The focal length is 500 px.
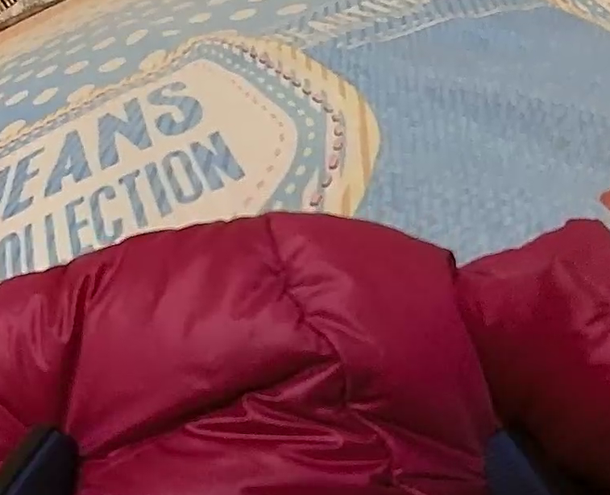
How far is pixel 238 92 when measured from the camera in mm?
314

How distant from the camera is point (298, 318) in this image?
10.5cm

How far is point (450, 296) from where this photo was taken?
0.108m

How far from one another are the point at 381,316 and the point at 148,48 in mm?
436

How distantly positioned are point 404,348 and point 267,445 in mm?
35

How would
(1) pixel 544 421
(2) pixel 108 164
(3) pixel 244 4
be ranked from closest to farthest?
(1) pixel 544 421, (2) pixel 108 164, (3) pixel 244 4

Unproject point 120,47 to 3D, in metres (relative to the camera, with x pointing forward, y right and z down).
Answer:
(0.475, -0.193, -0.217)

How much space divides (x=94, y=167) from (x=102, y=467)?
0.736ft

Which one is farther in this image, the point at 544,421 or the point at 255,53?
the point at 255,53

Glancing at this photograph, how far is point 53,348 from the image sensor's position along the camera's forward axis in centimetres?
10.7

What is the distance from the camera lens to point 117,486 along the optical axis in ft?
0.313

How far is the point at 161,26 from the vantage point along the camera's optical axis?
500 mm

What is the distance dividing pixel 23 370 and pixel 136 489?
0.041 meters

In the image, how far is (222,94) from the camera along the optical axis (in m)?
0.317

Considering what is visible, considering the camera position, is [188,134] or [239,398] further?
[188,134]

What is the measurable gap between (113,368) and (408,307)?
0.068 meters

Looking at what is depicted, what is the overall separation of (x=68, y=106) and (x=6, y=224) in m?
0.166

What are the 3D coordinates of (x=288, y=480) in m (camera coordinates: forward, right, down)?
(0.092, -0.003, 0.047)

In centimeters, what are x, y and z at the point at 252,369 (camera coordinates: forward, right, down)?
(10.2, -1.1, 2.6)

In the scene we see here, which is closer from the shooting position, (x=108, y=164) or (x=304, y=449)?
(x=304, y=449)

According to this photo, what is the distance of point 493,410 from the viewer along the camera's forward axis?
101 mm

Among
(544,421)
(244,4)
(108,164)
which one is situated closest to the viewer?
(544,421)

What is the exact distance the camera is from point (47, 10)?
0.891 meters
